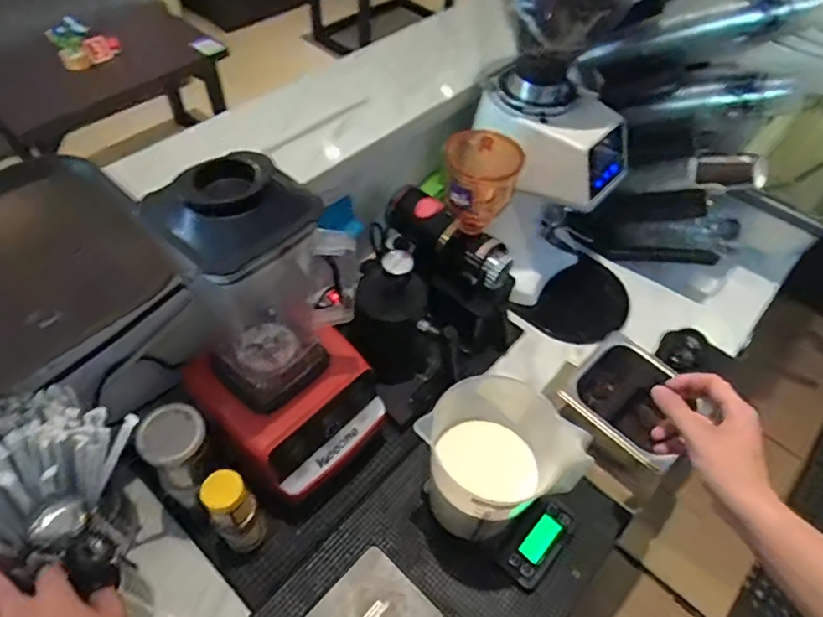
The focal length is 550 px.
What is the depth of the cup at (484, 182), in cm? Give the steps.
Edges: (480, 129), (480, 233)
Real size ≈ 14.1 cm
Size in the image = 233 - 129 = 104 px
Depth = focal length · real size / size in the image = 550 · 14.1 / 104 = 74.6 cm
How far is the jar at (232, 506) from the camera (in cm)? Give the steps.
Edges: (213, 472), (253, 550)
Real size ≈ 11.0 cm
Size in the image = √((253 - 213)² + (550 - 472)²) = 88 px
Depth = focal length · real size / size in the image = 550 · 11.0 / 88 = 68.8 cm
